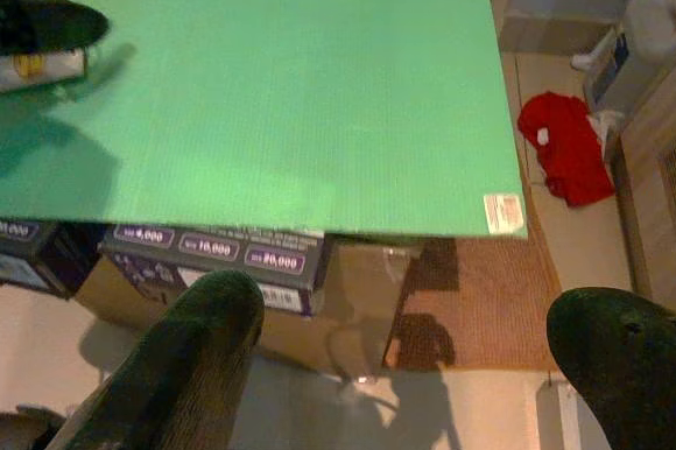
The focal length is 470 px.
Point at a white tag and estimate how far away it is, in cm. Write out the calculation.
Location: (504, 209)
Endpoints: (486, 216), (522, 210)
Span in pixels = sqrt((522 - 486)^2 + (216 - 210)^2) = 36 px
Physical span: about 2.3 cm
Depth = focal length * physical span / span in pixels = 470 * 2.3 / 36 = 30.0 cm
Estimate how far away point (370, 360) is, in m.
0.629
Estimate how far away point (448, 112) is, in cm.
32.2
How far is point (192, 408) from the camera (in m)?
0.066
